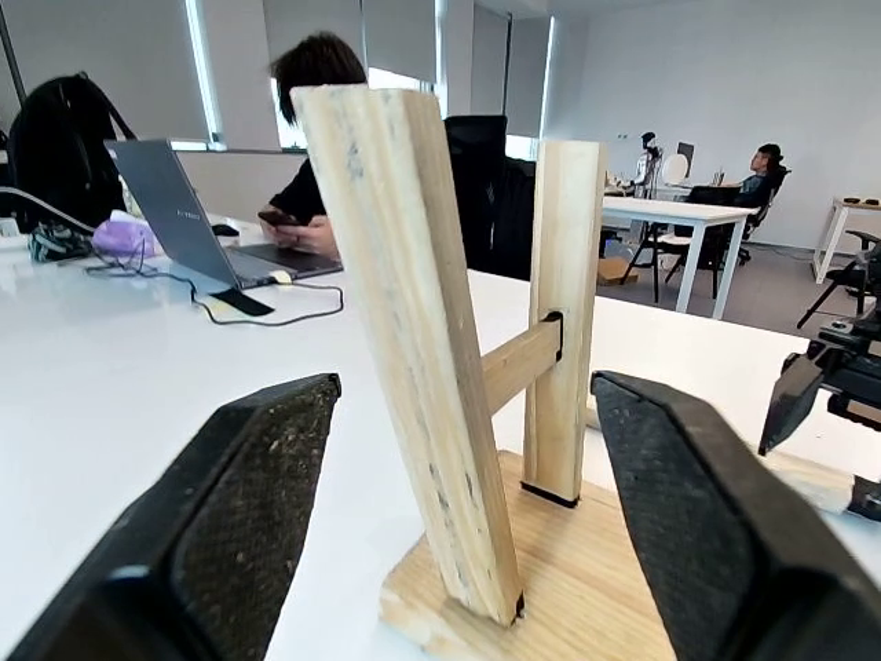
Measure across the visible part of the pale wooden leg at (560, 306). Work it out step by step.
True span ≈ 19.4 cm
Edges: (546, 494), (573, 143)
Span in pixels = √((573 − 546)² + (494 − 143)²) = 352 px
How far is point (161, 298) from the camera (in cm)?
59.0
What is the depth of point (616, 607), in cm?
19.6
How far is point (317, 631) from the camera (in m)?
0.198
